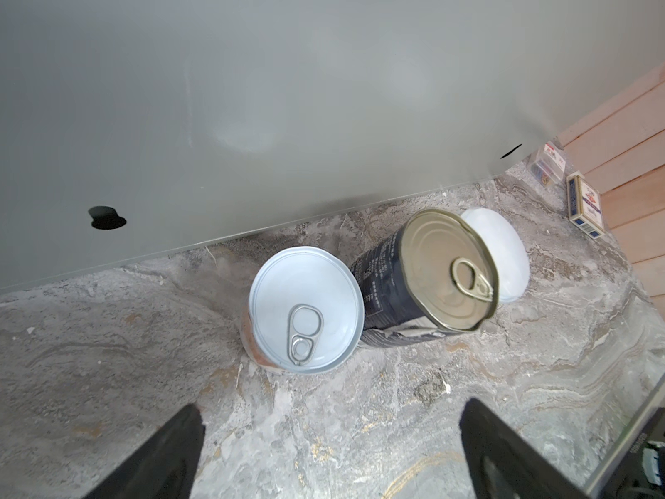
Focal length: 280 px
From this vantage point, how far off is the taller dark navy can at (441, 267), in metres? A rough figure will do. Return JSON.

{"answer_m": 0.17}

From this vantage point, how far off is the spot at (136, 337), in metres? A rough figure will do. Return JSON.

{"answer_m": 0.18}

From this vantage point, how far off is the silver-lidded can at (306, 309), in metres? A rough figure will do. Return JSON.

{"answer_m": 0.17}

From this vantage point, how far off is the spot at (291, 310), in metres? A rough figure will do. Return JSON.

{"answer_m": 0.17}

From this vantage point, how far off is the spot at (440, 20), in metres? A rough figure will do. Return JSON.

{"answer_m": 0.12}

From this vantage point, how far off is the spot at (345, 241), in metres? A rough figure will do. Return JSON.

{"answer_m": 0.28}

